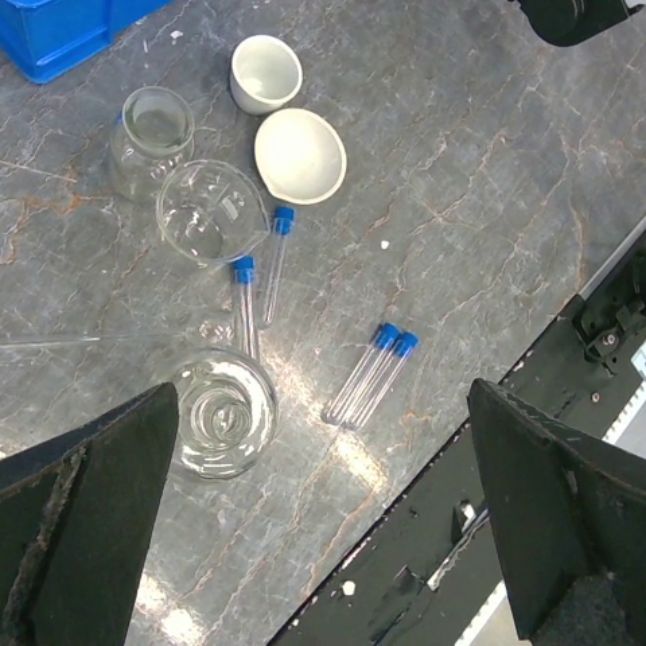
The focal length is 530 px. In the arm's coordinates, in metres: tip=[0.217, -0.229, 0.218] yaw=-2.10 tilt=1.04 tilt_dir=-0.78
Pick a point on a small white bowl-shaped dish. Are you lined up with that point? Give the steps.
Small white bowl-shaped dish: pixel (300, 155)
Going straight down, the gripper lands at: (206, 387)
Error right in the picture ~ 0.060 m
Error up in the picture ~ 0.158 m
Picture right, in the arm's axes = (cos(yaw), sin(yaw)) = (cos(-2.10), sin(-2.10)) = (-0.505, -0.863)
Picture up, in the arm's axes = (-sin(yaw), cos(yaw)) = (0.863, -0.505)
Move = error right * picture right + error up * picture up = 0.060 * (-0.505, -0.863) + 0.158 * (0.863, -0.505) = (0.106, -0.132) m
New position = tip + move = (0.217, -0.229) + (0.106, -0.132) = (0.323, -0.361) m
Distance to move = sqrt(0.106**2 + (-0.132)**2) = 0.169 m
Lined up (within 0.02 m)? 0.169 >= 0.02, so no
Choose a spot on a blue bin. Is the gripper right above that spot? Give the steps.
Blue bin: pixel (46, 34)
Going straight down, the gripper lands at: (206, 387)
Error right in the picture ~ -0.095 m
Error up in the picture ~ 0.188 m
Picture right, in the arm's axes = (cos(yaw), sin(yaw)) = (cos(-2.10), sin(-2.10)) = (-0.505, -0.863)
Picture up, in the arm's axes = (-sin(yaw), cos(yaw)) = (0.863, -0.505)
Move = error right * picture right + error up * picture up = -0.095 * (-0.505, -0.863) + 0.188 * (0.863, -0.505) = (0.210, -0.013) m
New position = tip + move = (0.217, -0.229) + (0.210, -0.013) = (0.427, -0.242) m
Distance to move = sqrt(0.210**2 + (-0.013)**2) = 0.210 m
Lined up (within 0.02 m)? 0.210 >= 0.02, so no
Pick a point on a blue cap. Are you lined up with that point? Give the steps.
Blue cap: pixel (283, 221)
Going straight down, the gripper lands at: (206, 387)
Error right in the picture ~ 0.050 m
Error up in the picture ~ 0.113 m
Picture right, in the arm's axes = (cos(yaw), sin(yaw)) = (cos(-2.10), sin(-2.10)) = (-0.505, -0.863)
Picture up, in the arm's axes = (-sin(yaw), cos(yaw)) = (0.863, -0.505)
Move = error right * picture right + error up * picture up = 0.050 * (-0.505, -0.863) + 0.113 * (0.863, -0.505) = (0.072, -0.100) m
New position = tip + move = (0.217, -0.229) + (0.072, -0.100) = (0.289, -0.329) m
Distance to move = sqrt(0.072**2 + (-0.100)**2) = 0.123 m
Lined up (within 0.02 m)? 0.123 >= 0.02, so no
